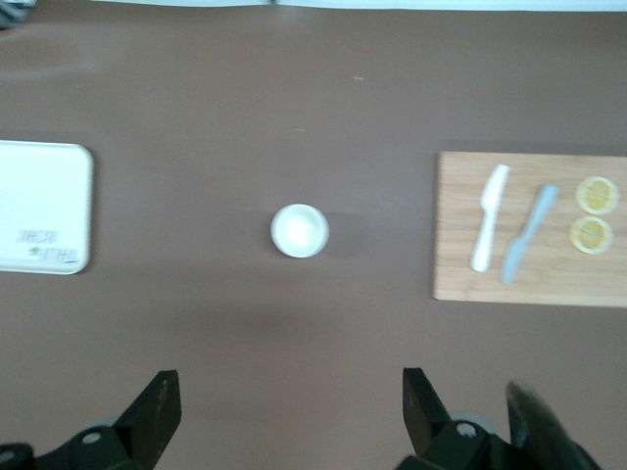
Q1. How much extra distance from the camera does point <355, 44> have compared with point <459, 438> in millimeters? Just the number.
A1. 521

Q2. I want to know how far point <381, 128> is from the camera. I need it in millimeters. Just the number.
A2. 622

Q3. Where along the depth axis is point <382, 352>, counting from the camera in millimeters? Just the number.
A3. 628

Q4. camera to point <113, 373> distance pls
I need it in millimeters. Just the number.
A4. 647

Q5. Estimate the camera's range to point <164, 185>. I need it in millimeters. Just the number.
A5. 638

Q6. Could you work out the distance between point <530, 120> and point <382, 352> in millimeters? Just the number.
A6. 449

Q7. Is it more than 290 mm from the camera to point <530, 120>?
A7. Yes

